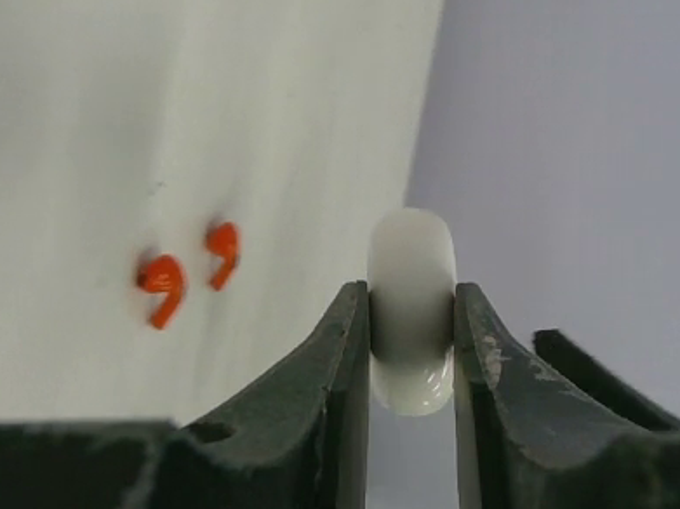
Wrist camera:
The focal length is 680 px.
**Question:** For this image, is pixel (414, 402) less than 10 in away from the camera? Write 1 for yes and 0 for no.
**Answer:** 1

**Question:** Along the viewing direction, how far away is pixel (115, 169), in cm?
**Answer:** About 22 cm.

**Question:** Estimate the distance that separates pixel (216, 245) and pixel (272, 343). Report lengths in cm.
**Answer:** About 13 cm.

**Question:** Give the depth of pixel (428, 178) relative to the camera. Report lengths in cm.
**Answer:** About 78 cm.

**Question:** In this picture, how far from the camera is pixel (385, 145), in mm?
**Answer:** About 586 mm.

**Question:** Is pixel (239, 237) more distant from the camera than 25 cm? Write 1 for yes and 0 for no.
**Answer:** 1

